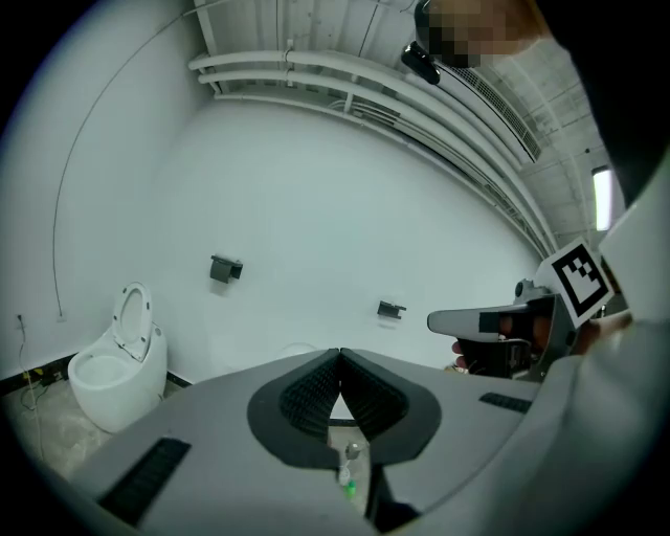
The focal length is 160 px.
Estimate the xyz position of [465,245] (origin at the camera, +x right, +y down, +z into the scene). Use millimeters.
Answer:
(1224, -234, 1267)

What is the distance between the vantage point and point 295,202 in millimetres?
991

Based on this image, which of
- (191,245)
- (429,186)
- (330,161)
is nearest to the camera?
(191,245)

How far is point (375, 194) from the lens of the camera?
1.101 m

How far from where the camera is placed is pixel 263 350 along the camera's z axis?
92.1 centimetres

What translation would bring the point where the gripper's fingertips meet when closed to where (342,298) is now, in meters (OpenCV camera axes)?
(0.030, 0.138, 0.922)

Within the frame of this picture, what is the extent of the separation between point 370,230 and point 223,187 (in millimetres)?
1085

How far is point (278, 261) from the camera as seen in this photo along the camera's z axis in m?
0.962

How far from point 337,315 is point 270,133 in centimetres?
148.2

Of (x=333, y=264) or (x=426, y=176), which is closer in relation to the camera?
(x=333, y=264)

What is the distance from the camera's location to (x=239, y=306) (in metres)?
0.905

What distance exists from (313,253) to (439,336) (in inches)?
49.19

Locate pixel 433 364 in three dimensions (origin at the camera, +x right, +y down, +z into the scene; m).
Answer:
(0.863, 0.849, 1.163)

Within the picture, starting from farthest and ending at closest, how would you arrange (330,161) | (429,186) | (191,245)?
(429,186)
(330,161)
(191,245)

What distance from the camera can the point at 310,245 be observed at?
1.002m

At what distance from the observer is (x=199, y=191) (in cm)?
86.1

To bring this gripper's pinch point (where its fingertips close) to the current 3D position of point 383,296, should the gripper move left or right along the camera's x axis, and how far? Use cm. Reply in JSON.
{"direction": "right", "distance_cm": 32.1}

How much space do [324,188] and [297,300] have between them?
30.67 inches

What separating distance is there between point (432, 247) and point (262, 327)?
140.3cm

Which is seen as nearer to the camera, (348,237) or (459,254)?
(348,237)

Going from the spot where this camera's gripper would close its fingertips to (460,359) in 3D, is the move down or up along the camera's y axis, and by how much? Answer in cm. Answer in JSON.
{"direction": "down", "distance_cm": 5.5}

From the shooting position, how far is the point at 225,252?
35.35 inches

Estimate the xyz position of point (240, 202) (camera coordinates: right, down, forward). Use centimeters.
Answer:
(-65.0, -45.3, 92.2)

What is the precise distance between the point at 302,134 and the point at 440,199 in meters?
1.306

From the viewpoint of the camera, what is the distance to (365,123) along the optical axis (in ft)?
3.459

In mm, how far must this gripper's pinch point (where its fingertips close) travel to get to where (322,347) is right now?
1006
